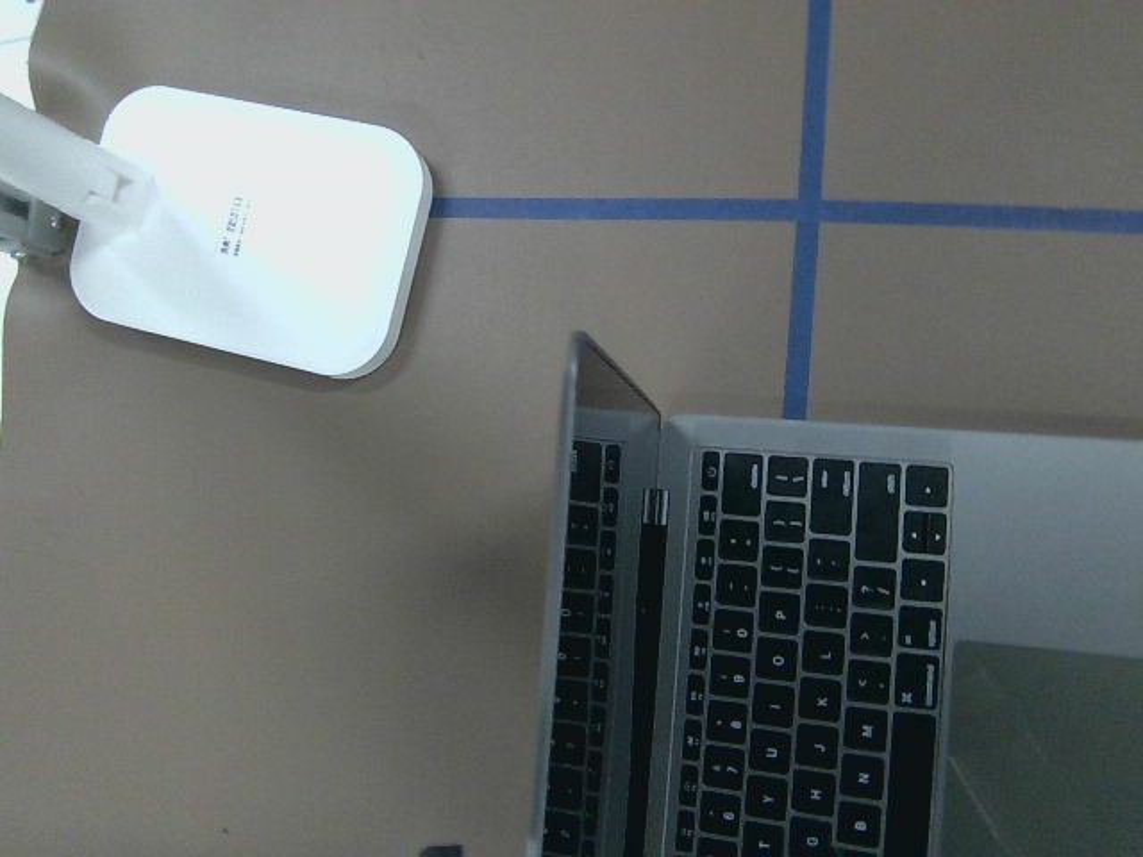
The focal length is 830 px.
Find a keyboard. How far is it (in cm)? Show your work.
Pixel: (815, 652)
Endpoints: (686, 651), (941, 669)
Size in pixels = sqrt((941 - 686)^2 + (669 - 651)^2) = 256 px
Actual size: about 10.2 cm
Distance from the camera = focal length * actual size / size in pixels = 830 * 10.2 / 256 = 33.1 cm
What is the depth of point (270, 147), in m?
0.40
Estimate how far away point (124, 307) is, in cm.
41.2
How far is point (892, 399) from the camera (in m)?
0.35
